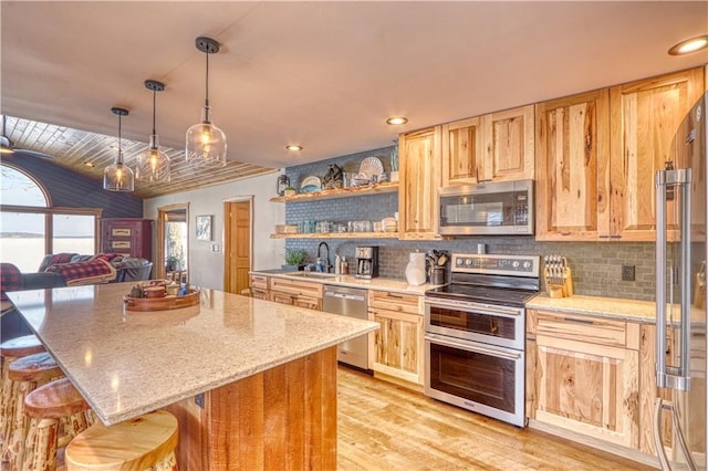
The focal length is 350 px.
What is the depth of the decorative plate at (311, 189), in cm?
466.8
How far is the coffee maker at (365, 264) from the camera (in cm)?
387.5
